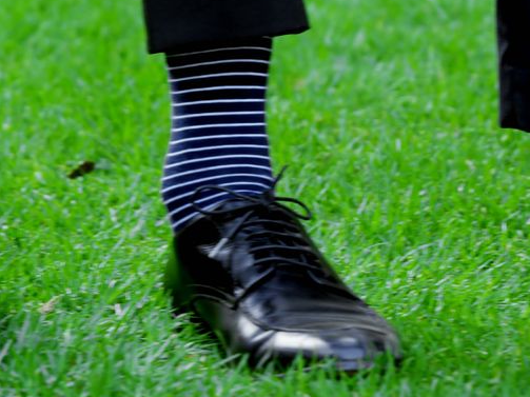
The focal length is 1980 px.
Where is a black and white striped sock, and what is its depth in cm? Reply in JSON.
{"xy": [217, 126], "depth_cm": 135.6}
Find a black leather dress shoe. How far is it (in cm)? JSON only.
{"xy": [273, 288], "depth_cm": 128.0}
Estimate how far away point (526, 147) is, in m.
1.77
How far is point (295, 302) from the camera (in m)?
1.27
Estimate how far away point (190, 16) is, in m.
1.25
